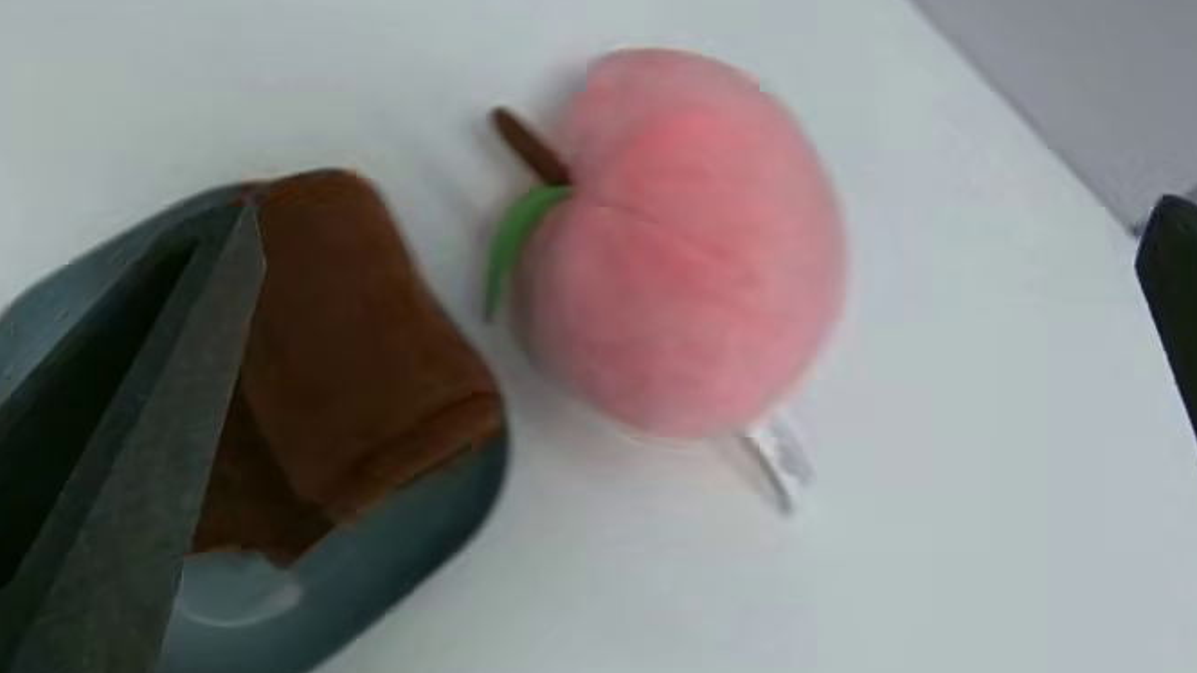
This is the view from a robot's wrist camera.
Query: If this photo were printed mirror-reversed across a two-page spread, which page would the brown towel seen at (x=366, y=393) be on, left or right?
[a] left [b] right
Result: b
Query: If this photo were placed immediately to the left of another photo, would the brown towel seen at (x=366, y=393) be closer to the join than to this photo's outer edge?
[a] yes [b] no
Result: b
